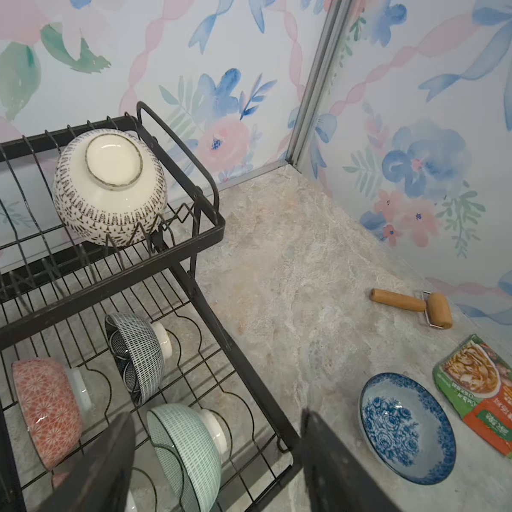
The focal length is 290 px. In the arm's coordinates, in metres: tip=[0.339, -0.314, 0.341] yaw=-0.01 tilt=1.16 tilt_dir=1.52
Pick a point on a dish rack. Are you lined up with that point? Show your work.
Dish rack: at (42, 310)
Going straight down, the gripper lands at: (197, 480)
Error right in the picture ≈ -0.114 m
Error up in the picture ≈ 0.080 m
Picture right, in the arm's axes = (cos(yaw), sin(yaw)) = (cos(-0.01), sin(-0.01)) = (1.000, -0.010)
Picture up, in the arm's axes = (-sin(yaw), cos(yaw)) = (0.010, 1.000)
Move = error right × picture right + error up × picture up = -0.114 × (1.000, -0.010) + 0.080 × (0.010, 1.000) = (-0.113, 0.081) m
Target = tip + move = (0.339, -0.314) + (-0.113, 0.081) = (0.226, -0.233) m
Distance to move = √((-0.113)² + 0.081²) = 0.139 m
Lined up (within 0.02 m)? 0.139 ≥ 0.02, so no
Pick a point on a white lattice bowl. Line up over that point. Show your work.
White lattice bowl: at (110, 182)
Going straight down, the gripper lands at: (197, 480)
Error right in the picture ≈ -0.091 m
Error up in the picture ≈ 0.190 m
Picture right, in the arm's axes = (cos(yaw), sin(yaw)) = (cos(-0.01), sin(-0.01)) = (1.000, -0.010)
Picture up, in the arm's axes = (-sin(yaw), cos(yaw)) = (0.010, 1.000)
Move = error right × picture right + error up × picture up = -0.091 × (1.000, -0.010) + 0.190 × (0.010, 1.000) = (-0.089, 0.191) m
Target = tip + move = (0.339, -0.314) + (-0.089, 0.191) = (0.250, -0.123) m
Distance to move = √((-0.089)² + 0.191²) = 0.211 m
Lined up already (within 0.02 m)? 0.211 ≥ 0.02, so no
